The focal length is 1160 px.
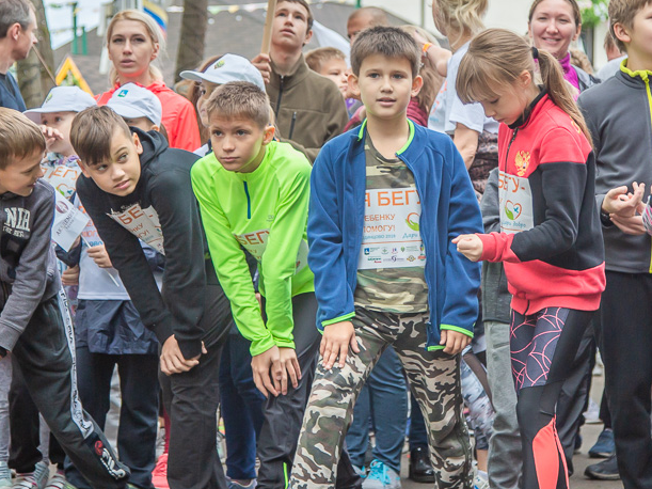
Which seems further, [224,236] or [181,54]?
[181,54]

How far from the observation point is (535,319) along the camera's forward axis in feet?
14.1

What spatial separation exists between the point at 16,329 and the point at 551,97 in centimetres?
244

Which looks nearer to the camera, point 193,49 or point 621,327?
point 621,327

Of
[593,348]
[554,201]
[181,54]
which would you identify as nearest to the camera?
[554,201]

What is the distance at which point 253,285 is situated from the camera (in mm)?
4881

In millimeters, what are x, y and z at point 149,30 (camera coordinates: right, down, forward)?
(-1017, -1237, 6735)

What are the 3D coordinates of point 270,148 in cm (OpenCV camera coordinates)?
(-23, -40, 490)

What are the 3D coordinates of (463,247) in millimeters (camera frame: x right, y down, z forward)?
(477, 9, 3993)

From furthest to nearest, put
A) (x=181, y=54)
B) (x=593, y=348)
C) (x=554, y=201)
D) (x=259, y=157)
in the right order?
(x=181, y=54)
(x=593, y=348)
(x=259, y=157)
(x=554, y=201)

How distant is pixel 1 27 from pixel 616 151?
3605 mm

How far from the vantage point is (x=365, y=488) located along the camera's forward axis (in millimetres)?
5839

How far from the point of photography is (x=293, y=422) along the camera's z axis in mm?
4765

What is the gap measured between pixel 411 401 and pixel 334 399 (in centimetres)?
272

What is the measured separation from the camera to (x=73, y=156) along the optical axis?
6.31 meters

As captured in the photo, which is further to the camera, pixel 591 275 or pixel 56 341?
pixel 56 341

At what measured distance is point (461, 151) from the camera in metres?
5.82

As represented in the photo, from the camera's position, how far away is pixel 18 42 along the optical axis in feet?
21.6

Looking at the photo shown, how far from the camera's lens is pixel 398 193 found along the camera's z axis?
447cm

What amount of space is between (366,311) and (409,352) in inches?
9.2

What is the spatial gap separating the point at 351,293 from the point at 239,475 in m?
1.68

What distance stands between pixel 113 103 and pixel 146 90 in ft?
1.17

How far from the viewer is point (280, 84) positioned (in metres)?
6.94
